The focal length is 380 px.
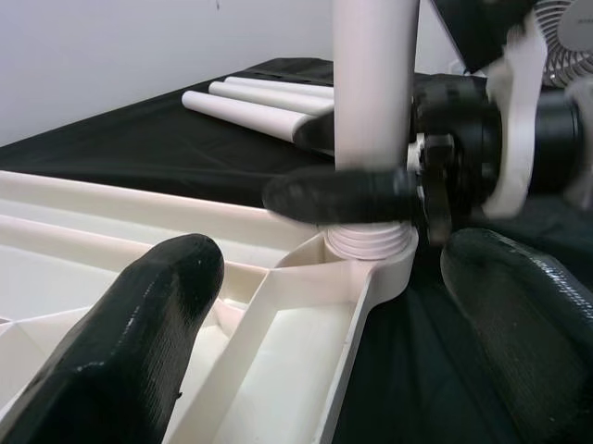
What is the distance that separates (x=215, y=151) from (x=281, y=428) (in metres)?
0.29

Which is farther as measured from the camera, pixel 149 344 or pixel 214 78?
pixel 214 78

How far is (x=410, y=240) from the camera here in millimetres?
197

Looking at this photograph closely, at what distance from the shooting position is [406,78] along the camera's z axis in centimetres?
16.6

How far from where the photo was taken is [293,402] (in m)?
0.16

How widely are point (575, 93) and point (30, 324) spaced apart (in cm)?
24.1

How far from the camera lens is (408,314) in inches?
7.98

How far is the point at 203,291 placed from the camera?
88 mm

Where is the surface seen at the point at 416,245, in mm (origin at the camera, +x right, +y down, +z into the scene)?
(60, 13, 199)

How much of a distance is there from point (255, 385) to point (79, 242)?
0.14 m

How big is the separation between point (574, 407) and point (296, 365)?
0.423ft

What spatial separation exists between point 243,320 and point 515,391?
0.13 metres

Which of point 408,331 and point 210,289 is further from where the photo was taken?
point 408,331

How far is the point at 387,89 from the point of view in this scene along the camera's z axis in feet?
0.54

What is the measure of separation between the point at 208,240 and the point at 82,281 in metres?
0.16

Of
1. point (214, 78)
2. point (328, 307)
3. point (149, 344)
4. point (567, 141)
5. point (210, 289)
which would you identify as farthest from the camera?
point (214, 78)

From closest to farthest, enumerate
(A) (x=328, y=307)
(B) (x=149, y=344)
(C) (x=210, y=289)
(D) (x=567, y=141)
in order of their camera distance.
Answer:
(B) (x=149, y=344)
(C) (x=210, y=289)
(D) (x=567, y=141)
(A) (x=328, y=307)

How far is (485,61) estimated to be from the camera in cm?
14.7

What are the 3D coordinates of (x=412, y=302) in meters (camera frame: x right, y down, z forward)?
(0.062, 0.046, 0.209)

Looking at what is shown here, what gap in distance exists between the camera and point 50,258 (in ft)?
0.77

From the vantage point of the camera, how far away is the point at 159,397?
0.216 feet

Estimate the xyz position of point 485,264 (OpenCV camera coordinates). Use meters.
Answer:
(0.040, 0.009, 0.083)
